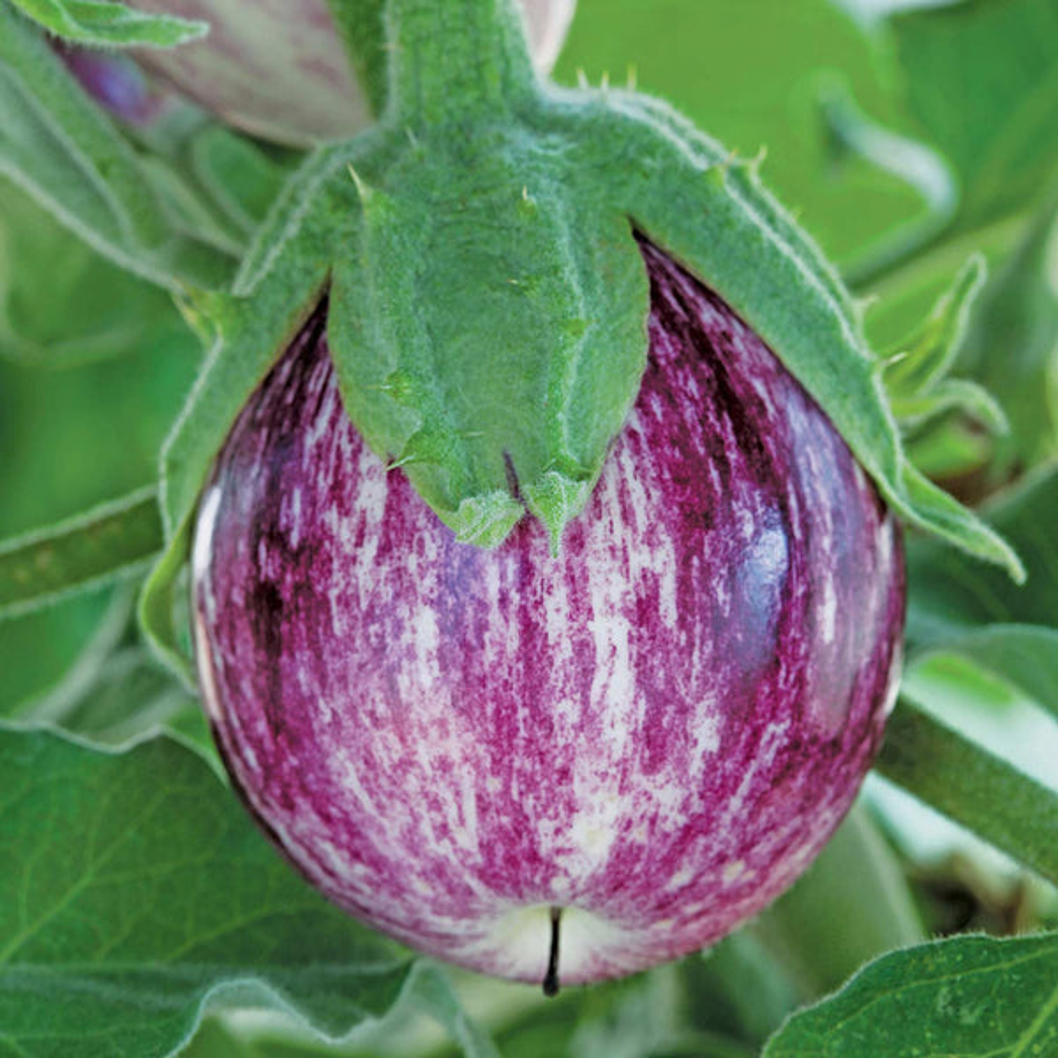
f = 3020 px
What's the depth of the striped eggplant @ (552, 665) in this frame? Reply in plain English.
Answer:
Measured from the camera, the striped eggplant @ (552, 665) is 37.9 cm away.
Any idea how wide the striped eggplant @ (552, 665) is? Reply in plain English.
Answer:
To fit around the striped eggplant @ (552, 665), the fingers should spread 9.0 cm.
